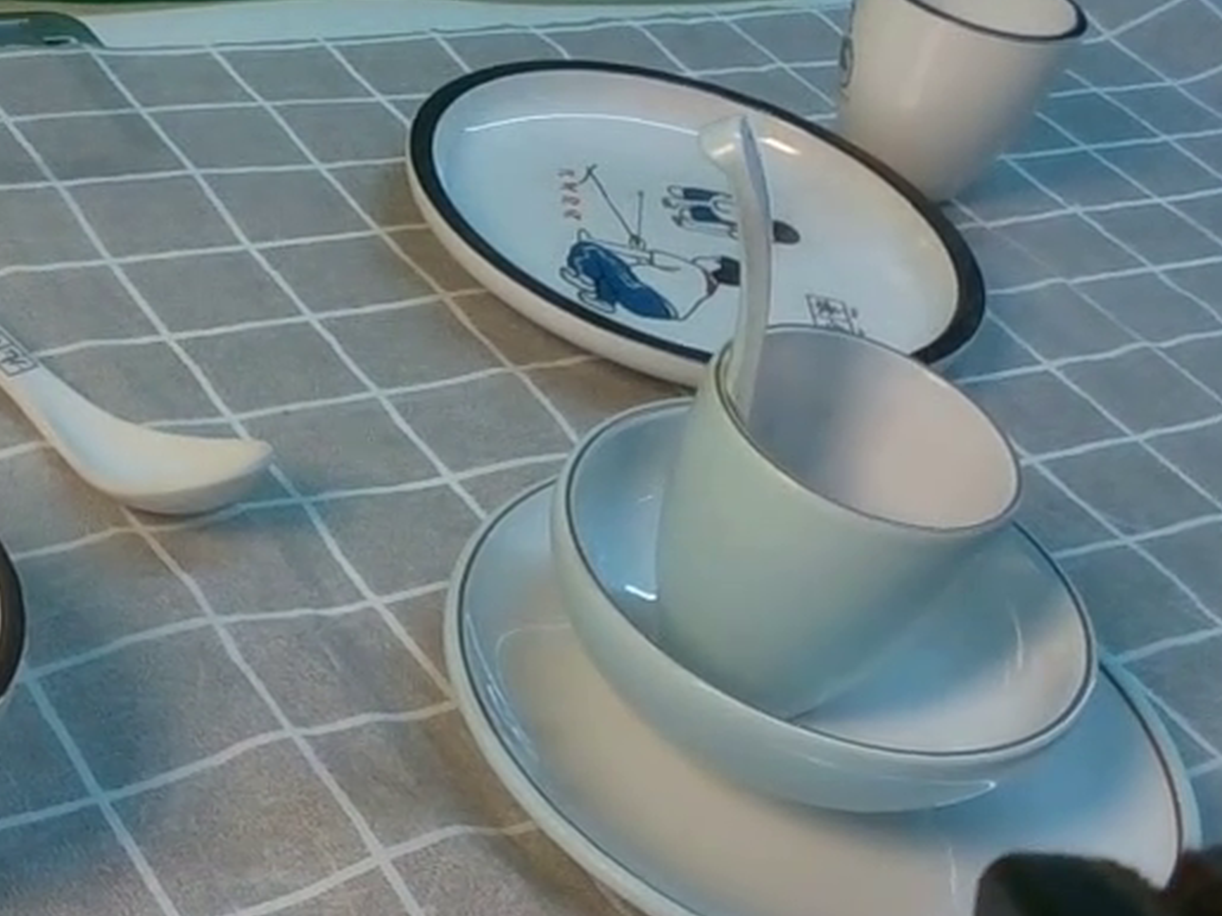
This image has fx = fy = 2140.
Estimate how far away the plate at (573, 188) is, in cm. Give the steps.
Physical size ~ 18.9 cm
Edges: (412, 150), (978, 320)
Apparent size = sqrt((978 - 412)**2 + (320 - 150)**2) = 591 px
Depth = focal length * physical size / apparent size = 2140 * 18.9 / 591 = 68.4 cm
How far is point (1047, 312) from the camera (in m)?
0.741
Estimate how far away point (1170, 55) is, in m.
0.953
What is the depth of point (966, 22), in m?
0.723
